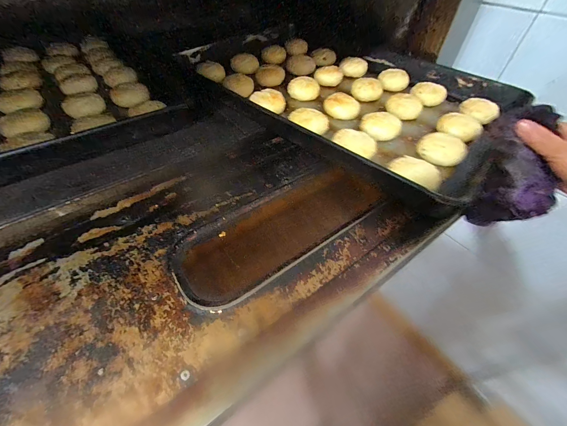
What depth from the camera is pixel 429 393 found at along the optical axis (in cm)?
118.8

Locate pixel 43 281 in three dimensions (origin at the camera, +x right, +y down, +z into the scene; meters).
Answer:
(-0.238, 0.068, 0.250)

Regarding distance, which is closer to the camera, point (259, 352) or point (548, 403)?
point (259, 352)

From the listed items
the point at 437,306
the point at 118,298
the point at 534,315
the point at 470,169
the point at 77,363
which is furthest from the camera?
the point at 437,306

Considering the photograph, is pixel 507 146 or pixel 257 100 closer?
pixel 507 146

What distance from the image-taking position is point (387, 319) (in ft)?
4.332

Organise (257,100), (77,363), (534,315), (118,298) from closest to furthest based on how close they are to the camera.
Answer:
(77,363) < (118,298) < (257,100) < (534,315)

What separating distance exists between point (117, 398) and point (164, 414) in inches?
1.52

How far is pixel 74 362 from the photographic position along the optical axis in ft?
0.663

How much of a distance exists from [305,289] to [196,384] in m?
0.119

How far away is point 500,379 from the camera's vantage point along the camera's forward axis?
103.0 cm

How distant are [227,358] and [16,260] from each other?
255mm

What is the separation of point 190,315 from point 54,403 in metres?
0.106

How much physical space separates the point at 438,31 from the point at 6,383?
31.47 inches

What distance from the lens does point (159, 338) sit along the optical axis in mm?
216

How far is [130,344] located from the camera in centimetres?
21.2

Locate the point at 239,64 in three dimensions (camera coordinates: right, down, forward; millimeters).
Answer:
(-100, -336, 570)

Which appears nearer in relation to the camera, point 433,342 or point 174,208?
point 174,208

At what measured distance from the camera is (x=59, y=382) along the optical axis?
0.636ft

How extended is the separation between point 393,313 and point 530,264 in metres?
0.680

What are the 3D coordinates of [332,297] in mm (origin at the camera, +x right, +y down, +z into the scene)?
(48, 83, 246)

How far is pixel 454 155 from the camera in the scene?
36.3 centimetres

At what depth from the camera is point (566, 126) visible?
0.932 feet
